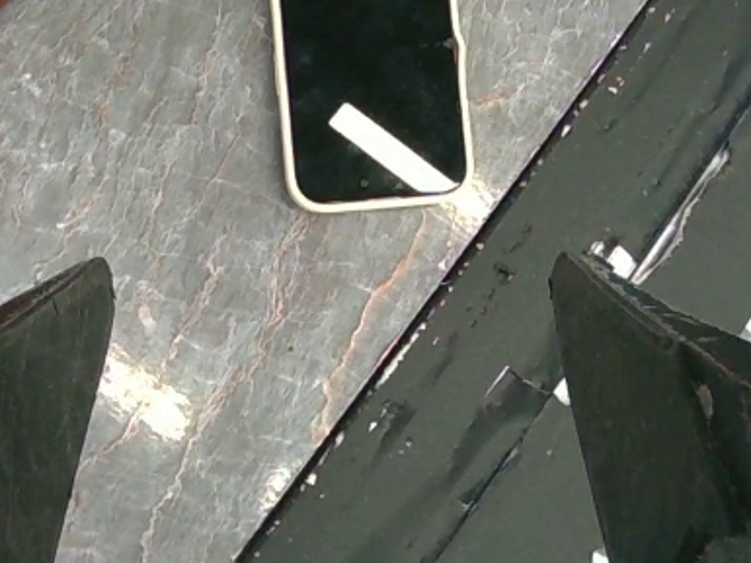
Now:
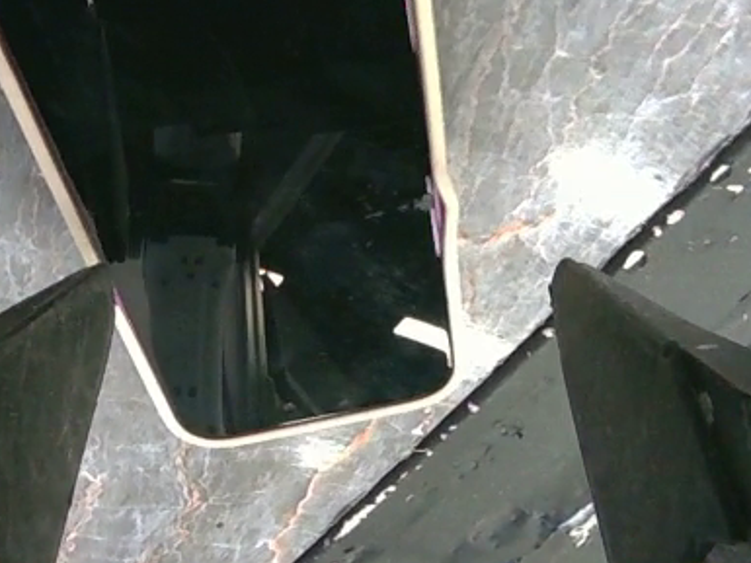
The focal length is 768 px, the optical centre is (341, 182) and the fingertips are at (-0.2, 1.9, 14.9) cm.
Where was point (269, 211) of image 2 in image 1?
[371, 34]
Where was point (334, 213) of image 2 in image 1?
[403, 41]
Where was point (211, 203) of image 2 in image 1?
[345, 25]
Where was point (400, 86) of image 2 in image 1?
out of view
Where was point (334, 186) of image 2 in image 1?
[404, 25]
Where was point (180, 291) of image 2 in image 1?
[319, 73]
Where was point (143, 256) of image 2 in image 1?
[305, 50]
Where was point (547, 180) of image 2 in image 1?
[510, 68]
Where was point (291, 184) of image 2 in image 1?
[383, 20]
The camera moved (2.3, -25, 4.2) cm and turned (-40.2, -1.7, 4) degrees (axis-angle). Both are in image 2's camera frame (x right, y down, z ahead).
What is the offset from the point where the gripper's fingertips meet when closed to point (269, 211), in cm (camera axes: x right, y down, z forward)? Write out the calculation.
Match in image 1: (371, 34)
Lens distortion: small
With the camera's turn undone = (371, 34) rotated by (40.2, 1.7, -4) degrees = (375, -775)
Shift in y = -775 - 211 = -986 px
Pixels from centre = -775 - 182 = -957 px
Depth = (focal length * move down - pixels from centre * move ahead) / shift = (768 * (-25) - (-957) * 4.2) / (-986) = (-19200 - (-4019.4)) / (-986) = -15180.6 / (-986) = 15.4 cm
Right of the camera = (x - centre x) * depth / focal length = (269 - 341) * 15.4 / 768 = -1.4 cm
Down from the camera = (y - centre y) * depth / focal length = (211 - 182) * 15.4 / 768 = 0.6 cm
Offset = (right, down, depth) - fingertips = (-1.4, 0.6, 15.4) - (-0.2, 1.9, 14.9) = (-1.2, -1.3, 0.5) cm
If I closed now, would that point be between the fingertips? maybe
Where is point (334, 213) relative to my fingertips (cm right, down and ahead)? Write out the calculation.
Match in image 1: (403, 41)
Lens distortion: small
With the camera's turn undone = (403, 41) rotated by (40.2, 1.7, -4) degrees = (426, -764)
Shift in y = -764 - 213 = -977 px
Pixels from centre = -764 - 182 = -946 px
Depth = (focal length * move down - pixels from centre * move ahead) / shift = (768 * (-25) - (-946) * 4.2) / (-977) = (-19200 - (-3973.2)) / (-977) = -15226.8 / (-977) = 15.6 cm
Right of the camera = (x - centre x) * depth / focal length = (334 - 341) * 15.6 / 768 = -0.1 cm
Down from the camera = (y - centre y) * depth / focal length = (213 - 182) * 15.6 / 768 = 0.6 cm
Offset = (right, down, depth) - fingertips = (-0.1, 0.6, 15.6) - (-0.2, 1.9, 14.9) = (0.1, -1.3, 0.7) cm
If I closed now, would that point be between the fingertips? maybe
